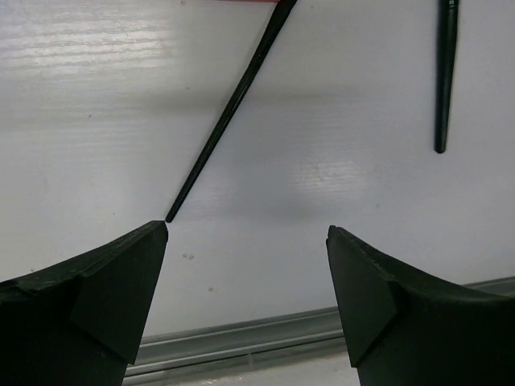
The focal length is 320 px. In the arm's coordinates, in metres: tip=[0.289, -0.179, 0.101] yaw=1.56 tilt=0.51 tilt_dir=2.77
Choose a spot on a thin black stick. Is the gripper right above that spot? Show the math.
Thin black stick: at (278, 24)
Where the gripper would land: (226, 170)
Offset right in the picture ≈ 0.034 m
Offset up in the picture ≈ 0.094 m
Picture right, in the arm's axes = (cos(yaw), sin(yaw)) = (cos(1.56), sin(1.56)) = (0.011, 1.000)
Picture up, in the arm's axes = (-sin(yaw), cos(yaw)) = (-1.000, 0.011)
Move = offset right * picture right + offset up * picture up = 0.034 * (0.011, 1.000) + 0.094 * (-1.000, 0.011) = (-0.094, 0.035) m
Target = tip + move = (0.289, -0.179) + (-0.094, 0.035) = (0.195, -0.144) m
Length of the move = sqrt((-0.094)^2 + 0.035^2) = 0.100 m
Lined up (within 0.02 m)? 0.100 >= 0.02, so no
